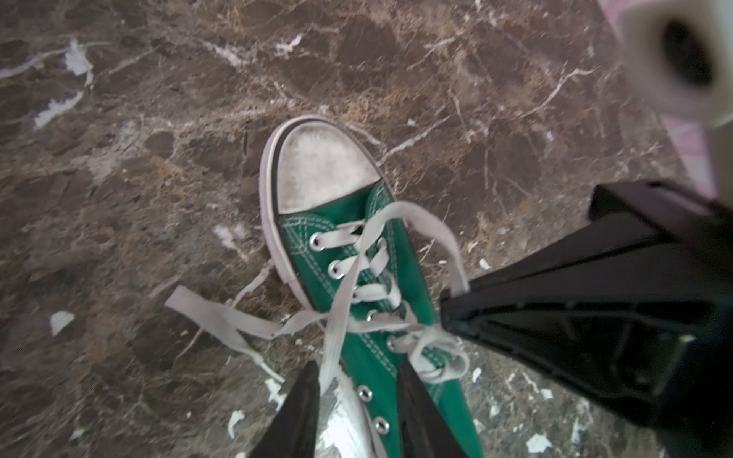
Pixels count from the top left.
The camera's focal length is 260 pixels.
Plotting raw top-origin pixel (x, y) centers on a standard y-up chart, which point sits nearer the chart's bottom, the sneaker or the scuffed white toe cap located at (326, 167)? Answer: the scuffed white toe cap
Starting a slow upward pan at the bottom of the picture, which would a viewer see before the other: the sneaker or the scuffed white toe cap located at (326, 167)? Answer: the sneaker
